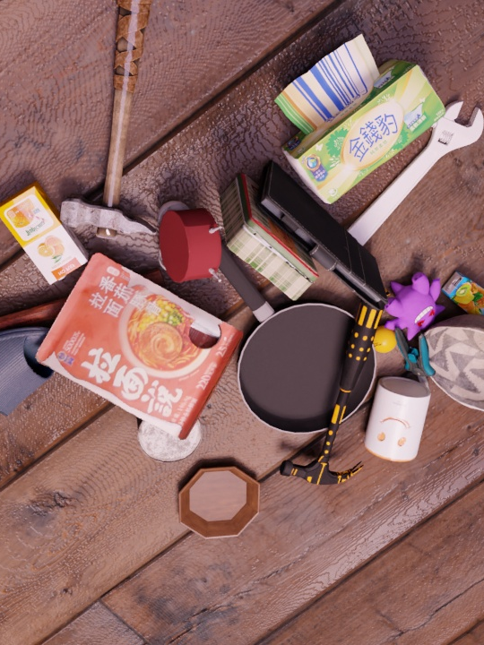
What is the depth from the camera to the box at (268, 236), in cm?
103.3
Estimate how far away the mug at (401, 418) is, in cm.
123.4
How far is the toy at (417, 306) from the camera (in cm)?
118.9
